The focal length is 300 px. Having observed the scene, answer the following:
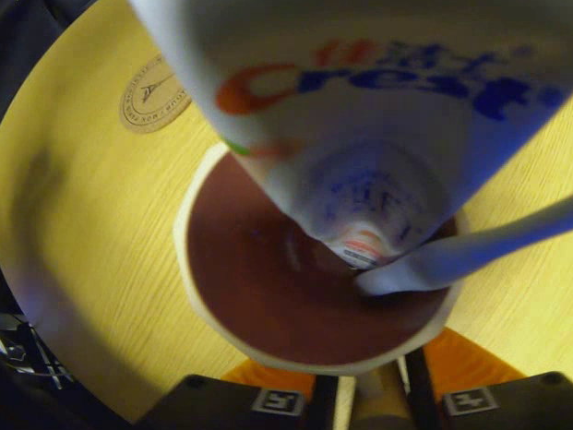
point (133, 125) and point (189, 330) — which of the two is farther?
point (133, 125)

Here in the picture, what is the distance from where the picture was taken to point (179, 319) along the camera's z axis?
0.588 feet

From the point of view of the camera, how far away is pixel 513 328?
0.118 m

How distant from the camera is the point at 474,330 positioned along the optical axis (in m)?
0.126

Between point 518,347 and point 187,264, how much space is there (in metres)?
0.174

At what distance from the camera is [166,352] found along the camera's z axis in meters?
0.181

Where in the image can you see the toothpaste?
[377,57]

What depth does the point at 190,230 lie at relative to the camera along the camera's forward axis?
7.6 centimetres

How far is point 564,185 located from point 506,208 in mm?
47

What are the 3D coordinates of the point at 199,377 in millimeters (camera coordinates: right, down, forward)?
(-33, 61, 82)

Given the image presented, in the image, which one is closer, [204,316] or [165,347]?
[204,316]

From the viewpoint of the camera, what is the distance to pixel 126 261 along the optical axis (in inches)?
7.79

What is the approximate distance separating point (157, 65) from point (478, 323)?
32.6 cm

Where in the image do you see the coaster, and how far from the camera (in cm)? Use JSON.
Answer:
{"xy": [151, 97], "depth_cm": 21.2}

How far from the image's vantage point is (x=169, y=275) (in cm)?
18.4

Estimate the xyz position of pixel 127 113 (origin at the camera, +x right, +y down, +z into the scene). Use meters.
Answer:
(-0.146, -0.090, 0.218)

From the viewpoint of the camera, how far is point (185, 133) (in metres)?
0.194

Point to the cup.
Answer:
[294,306]

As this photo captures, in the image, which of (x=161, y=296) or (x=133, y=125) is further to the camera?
(x=133, y=125)

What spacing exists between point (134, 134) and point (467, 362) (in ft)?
0.860
